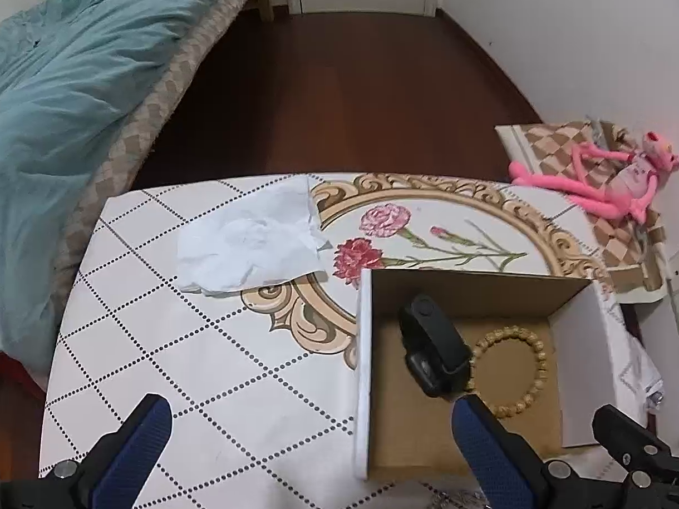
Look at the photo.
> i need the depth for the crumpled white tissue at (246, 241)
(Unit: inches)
11.2 in.
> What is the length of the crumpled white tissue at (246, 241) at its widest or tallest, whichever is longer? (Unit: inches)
5.1 in.
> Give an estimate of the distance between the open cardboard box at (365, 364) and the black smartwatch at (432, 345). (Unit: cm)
5.2 cm.
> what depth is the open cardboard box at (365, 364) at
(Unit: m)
0.173 m.
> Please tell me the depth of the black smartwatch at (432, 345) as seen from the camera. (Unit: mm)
197 mm.
